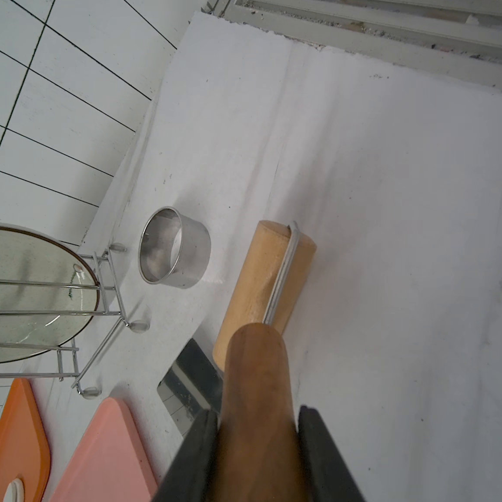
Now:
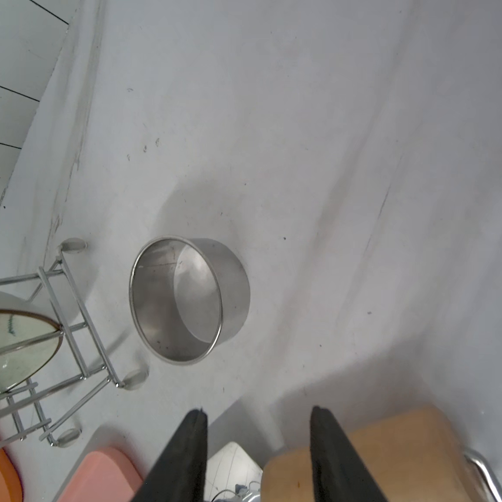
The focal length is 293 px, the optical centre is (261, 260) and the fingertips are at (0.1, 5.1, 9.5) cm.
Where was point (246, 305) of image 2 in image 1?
[207, 254]
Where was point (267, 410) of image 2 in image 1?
[216, 324]
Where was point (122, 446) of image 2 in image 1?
[126, 393]
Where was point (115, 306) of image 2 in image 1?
[135, 284]
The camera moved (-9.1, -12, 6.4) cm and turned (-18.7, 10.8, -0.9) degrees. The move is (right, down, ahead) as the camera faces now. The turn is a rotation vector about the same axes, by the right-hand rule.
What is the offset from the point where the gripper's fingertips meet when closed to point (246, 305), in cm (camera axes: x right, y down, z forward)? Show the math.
In image 1: (207, 254)
Lens distortion: small
Corrected for the turn = (207, 254) rotated by (18.7, -10.8, 0.9) degrees = (142, 149)
Disparity in y = 149 - 305 = -156 px
Pixels from centre = 149 - 260 = -111 px
Depth = (focal length · move down - pixels from centre · move ahead) / disparity = (293 · (-12) - (-111) · 6.4) / (-156) = (-3516 - (-710.4)) / (-156) = -2805.6 / (-156) = 18.0 cm
Right of the camera ≈ -0.9 cm
Down from the camera ≈ 2.6 cm
Offset = (right, down, depth) - fingertips = (-0.9, 2.6, 18.0) - (0.1, 5.1, 9.5) = (-1.0, -2.5, 8.5) cm
Between the fingers? no
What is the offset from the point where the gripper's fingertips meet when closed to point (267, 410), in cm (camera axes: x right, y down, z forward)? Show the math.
In image 1: (216, 324)
Lens distortion: small
Corrected for the turn = (216, 324) rotated by (18.7, -10.8, 0.9) degrees = (158, 227)
Disparity in y = 227 - 410 = -183 px
Pixels from centre = 227 - 260 = -33 px
Depth = (focal length · move down - pixels from centre · move ahead) / disparity = (293 · (-12) - (-33) · 6.4) / (-183) = (-3516 - (-211.2)) / (-183) = -3304.8 / (-183) = 18.1 cm
Right of the camera ≈ 0.4 cm
Down from the camera ≈ 8.7 cm
Offset = (right, down, depth) - fingertips = (0.4, 8.7, 18.1) - (0.1, 5.1, 9.5) = (0.3, 3.6, 8.6) cm
Between the fingers? no
